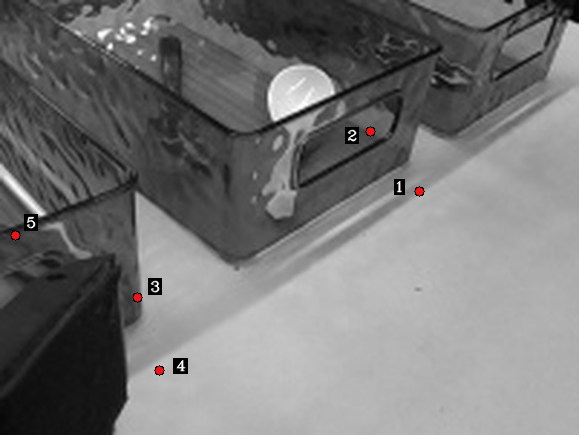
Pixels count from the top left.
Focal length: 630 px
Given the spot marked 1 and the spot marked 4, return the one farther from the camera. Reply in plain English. The spot marked 1 is further away.
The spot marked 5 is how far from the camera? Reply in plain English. It's about 20.5 cm away.
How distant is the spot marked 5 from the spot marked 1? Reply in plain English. Best guess: 23.4 cm.
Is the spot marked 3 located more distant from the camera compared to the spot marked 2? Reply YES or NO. NO
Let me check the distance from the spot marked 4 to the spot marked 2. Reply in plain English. Estimated: 21.9 cm.
